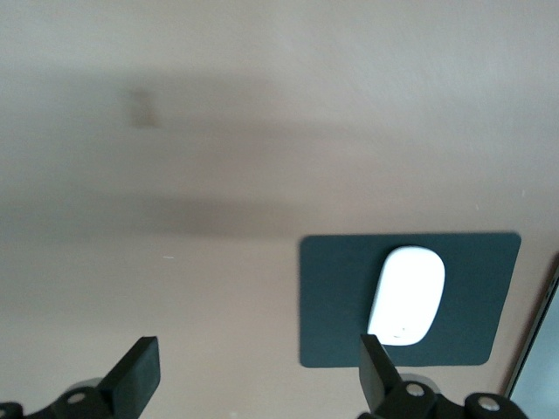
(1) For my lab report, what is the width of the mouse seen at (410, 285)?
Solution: Something like 6.1 centimeters.
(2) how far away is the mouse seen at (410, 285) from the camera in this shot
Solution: It's 31.4 centimeters away.
